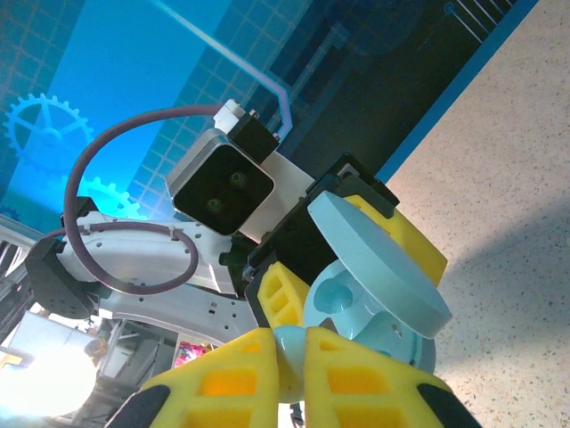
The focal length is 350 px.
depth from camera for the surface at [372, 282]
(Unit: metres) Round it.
0.08 metres
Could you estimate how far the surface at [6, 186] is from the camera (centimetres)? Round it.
68 centimetres
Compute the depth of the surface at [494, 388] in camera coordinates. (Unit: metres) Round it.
0.33 metres
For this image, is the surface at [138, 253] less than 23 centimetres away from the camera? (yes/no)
No
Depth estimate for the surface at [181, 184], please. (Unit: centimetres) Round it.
16 centimetres
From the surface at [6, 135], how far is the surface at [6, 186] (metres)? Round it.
0.11 metres
